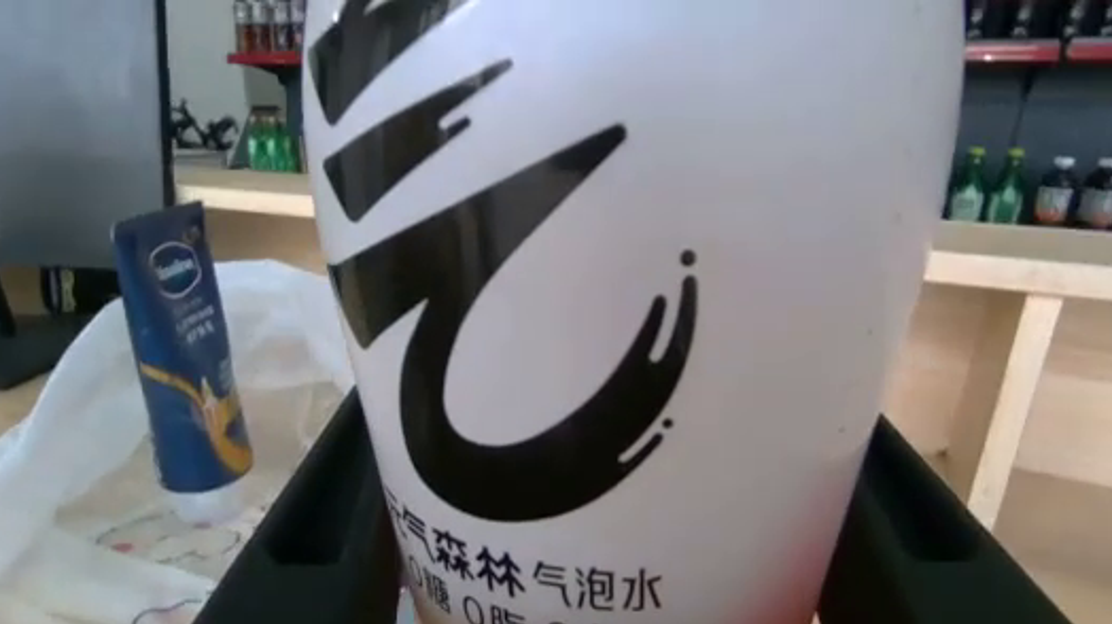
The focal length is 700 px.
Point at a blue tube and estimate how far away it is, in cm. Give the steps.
Location: (164, 266)
Edge pixels: (154, 213), (216, 519)
Span in the image = sqrt((216 - 154)^2 + (519 - 213)^2) = 312 px
Physical span ≈ 19.2 cm
Depth = focal length * physical span / span in the image = 700 * 19.2 / 312 = 43.1 cm
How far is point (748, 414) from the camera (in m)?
0.064
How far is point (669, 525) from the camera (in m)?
0.069
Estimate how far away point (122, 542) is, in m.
0.427
